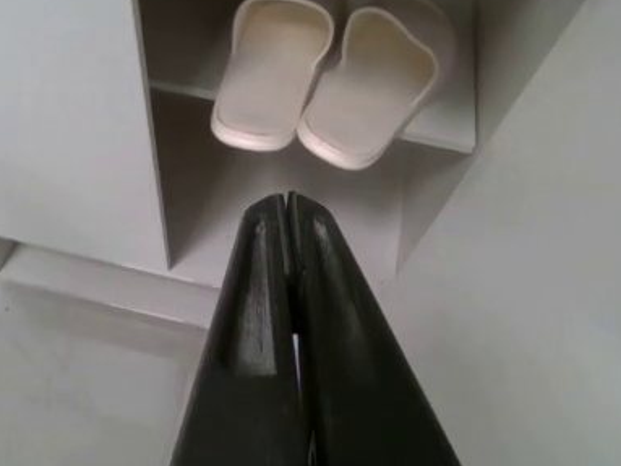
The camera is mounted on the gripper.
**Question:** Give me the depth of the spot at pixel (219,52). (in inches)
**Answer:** about 20.0 inches

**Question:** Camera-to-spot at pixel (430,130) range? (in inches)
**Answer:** about 19.3 inches

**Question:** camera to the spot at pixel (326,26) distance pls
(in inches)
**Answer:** about 19.3 inches

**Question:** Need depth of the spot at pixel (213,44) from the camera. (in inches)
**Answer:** about 20.0 inches

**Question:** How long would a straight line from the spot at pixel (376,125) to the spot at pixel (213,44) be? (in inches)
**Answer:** about 7.3 inches

